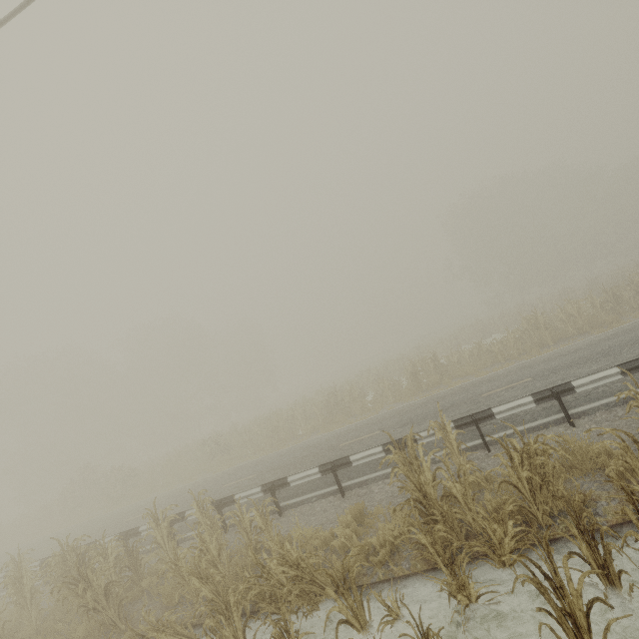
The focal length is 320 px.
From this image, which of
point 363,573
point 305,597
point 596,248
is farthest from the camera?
point 596,248

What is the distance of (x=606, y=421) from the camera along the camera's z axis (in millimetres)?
7223

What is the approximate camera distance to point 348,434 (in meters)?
14.3

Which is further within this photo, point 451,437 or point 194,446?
point 194,446

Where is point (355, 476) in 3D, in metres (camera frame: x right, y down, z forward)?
(1.09, 4.72, 9.59)

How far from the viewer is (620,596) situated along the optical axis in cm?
395

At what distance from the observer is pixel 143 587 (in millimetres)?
8406

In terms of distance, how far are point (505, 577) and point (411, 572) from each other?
146 centimetres

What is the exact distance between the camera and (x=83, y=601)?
6758 millimetres

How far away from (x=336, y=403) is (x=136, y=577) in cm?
1325

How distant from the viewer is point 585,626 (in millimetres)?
3504

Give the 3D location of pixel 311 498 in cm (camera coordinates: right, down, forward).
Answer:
(-25, 534, 952)

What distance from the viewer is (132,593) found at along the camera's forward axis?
8156 millimetres

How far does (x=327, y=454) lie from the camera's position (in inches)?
496

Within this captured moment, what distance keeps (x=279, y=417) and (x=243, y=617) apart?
1445cm

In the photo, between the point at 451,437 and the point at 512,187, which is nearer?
the point at 451,437

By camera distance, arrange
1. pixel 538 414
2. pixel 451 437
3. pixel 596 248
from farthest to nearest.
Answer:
pixel 596 248, pixel 538 414, pixel 451 437

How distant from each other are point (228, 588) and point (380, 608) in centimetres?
282

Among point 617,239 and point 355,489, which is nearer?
point 355,489
